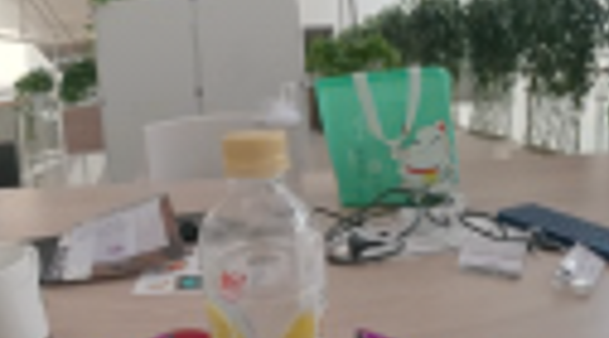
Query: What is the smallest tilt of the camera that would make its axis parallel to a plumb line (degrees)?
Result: 77 deg
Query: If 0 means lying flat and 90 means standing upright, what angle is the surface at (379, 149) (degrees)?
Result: 89 deg
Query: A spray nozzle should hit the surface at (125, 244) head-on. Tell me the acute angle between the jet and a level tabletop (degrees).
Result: 77 deg
